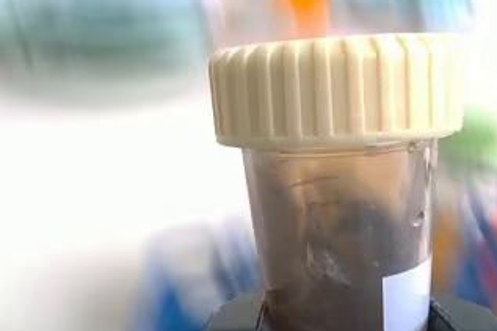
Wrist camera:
How far is the test tube @ 339,120 from where the picture was taken?
7.4 centimetres
will need to grip the cream cap, how wide is it
1.2 centimetres
Please tell me how long the cream cap is.
3.2 centimetres
